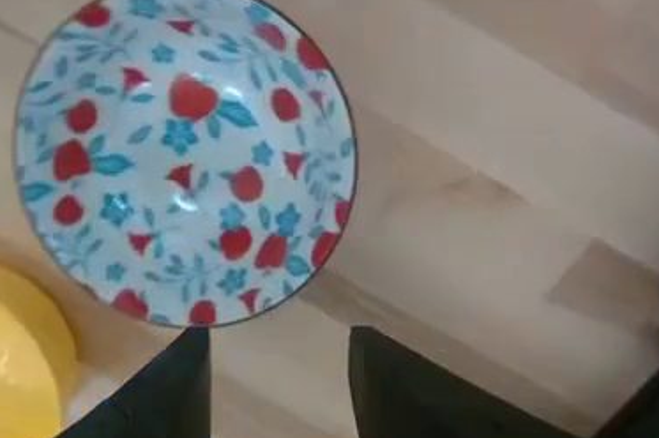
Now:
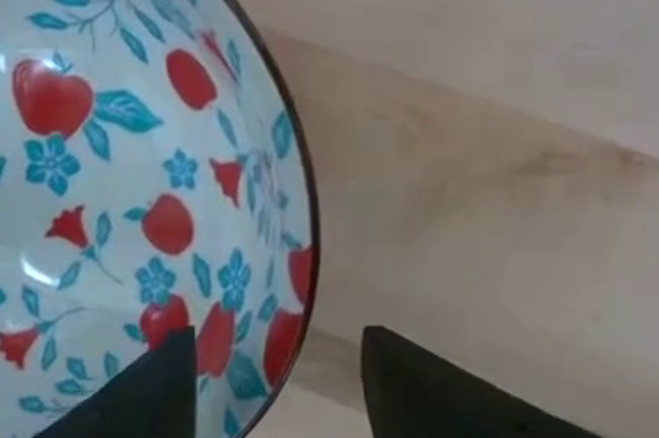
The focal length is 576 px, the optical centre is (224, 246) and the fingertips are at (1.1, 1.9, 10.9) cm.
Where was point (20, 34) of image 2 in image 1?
[189, 59]
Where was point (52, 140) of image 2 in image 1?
[183, 121]
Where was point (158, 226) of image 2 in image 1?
[239, 184]
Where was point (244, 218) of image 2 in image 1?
[300, 185]
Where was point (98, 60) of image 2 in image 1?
[228, 82]
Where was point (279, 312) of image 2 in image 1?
[325, 231]
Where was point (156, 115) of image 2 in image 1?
[254, 119]
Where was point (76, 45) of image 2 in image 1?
[219, 71]
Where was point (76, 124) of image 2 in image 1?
[202, 115]
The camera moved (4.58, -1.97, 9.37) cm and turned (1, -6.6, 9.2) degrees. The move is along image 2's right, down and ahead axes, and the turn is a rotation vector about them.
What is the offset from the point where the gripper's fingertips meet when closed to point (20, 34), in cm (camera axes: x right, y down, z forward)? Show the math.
Same point in image 1: (189, 59)
Lens distortion: small
Without the rotation = (189, 59) rotated by (-1, 6.6, -9.2) degrees = (227, 73)
Parallax in x = 227 - 20 = 207 px
Pixels from centre = 227 - 224 = 3 px
Depth = (focal length * move right - pixels from centre * move ahead) / parallax = (576 * 4.58 - 3 * 9.37) / 207 = (2638.08 - 28.11) / 207 = 2609.97 / 207 = 12.6 cm
Right of the camera = (x - centre x) * depth / focal length = (20 - 224) * 12.6 / 576 = -4.5 cm
Down from the camera = (y - centre y) * depth / focal length = (34 - 246) * 12.6 / 576 = -4.6 cm
Offset = (right, down, depth) - fingertips = (-4.5, -4.6, 12.6) - (1.1, 1.9, 10.9) = (-5.6, -6.5, 1.7) cm
Would the fingertips close on that exact spot? no
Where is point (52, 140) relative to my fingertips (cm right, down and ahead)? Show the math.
Same point in image 1: (183, 121)
Lens distortion: small
Without the rotation = (183, 121) rotated by (-1, 6.6, -9.2) degrees = (231, 135)
Parallax in x = 231 - 52 = 179 px
Pixels from centre = 231 - 224 = 7 px
Depth = (focal length * move right - pixels from centre * move ahead) / parallax = (576 * 4.58 - 7 * 9.37) / 179 = (2638.08 - 65.59) / 179 = 2572.49 / 179 = 14.4 cm
Right of the camera = (x - centre x) * depth / focal length = (52 - 224) * 14.4 / 576 = -4.3 cm
Down from the camera = (y - centre y) * depth / focal length = (140 - 246) * 14.4 / 576 = -2.7 cm
Offset = (right, down, depth) - fingertips = (-4.3, -2.7, 14.4) - (1.1, 1.9, 10.9) = (-5.4, -4.6, 3.5) cm
Would the fingertips close on that exact spot? no
